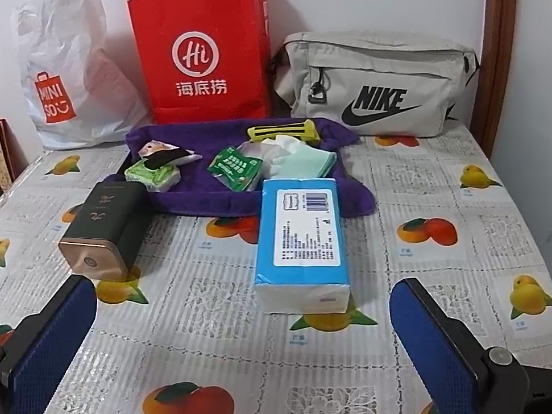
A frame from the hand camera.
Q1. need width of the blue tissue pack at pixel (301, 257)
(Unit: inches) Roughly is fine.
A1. 3 inches

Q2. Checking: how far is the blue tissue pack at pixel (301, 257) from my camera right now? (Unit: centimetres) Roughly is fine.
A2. 33 centimetres

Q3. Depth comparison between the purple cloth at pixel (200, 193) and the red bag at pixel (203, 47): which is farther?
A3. The red bag

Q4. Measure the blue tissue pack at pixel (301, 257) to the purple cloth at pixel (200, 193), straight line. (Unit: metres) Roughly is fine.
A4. 0.18 metres

